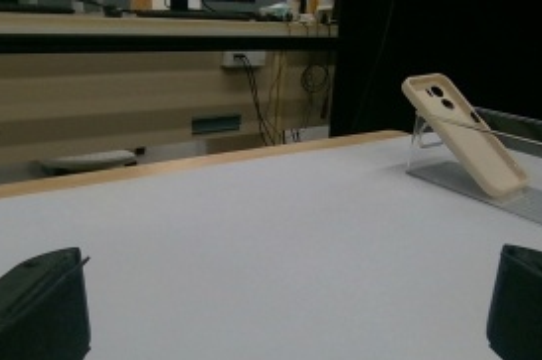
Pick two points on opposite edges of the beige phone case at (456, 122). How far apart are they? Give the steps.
Real span ≈ 17.3 cm
Edges: (417, 75), (513, 191)
Span in the image = √((513 − 417)² + (191 − 75)²) = 151 px
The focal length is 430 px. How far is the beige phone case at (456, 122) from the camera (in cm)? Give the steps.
Distance = focal length × real span / span in the image = 430 × 17.3 / 151 = 49.3 cm
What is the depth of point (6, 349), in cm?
6.4
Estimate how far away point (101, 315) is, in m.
0.260
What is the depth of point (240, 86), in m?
1.632
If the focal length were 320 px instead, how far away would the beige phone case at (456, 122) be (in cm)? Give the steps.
Distance = focal length × real span / span in the image = 320 × 17.3 / 151 = 36.7 cm
